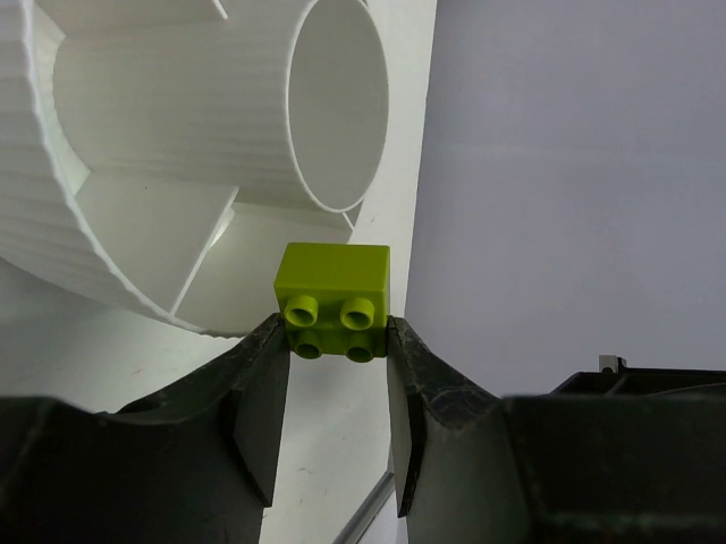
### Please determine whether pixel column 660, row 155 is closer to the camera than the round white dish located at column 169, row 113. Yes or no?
No.

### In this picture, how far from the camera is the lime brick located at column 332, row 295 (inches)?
4.9in.

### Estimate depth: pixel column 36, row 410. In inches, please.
1.4in.

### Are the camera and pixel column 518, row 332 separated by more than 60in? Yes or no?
No.

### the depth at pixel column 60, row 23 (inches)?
5.5in.

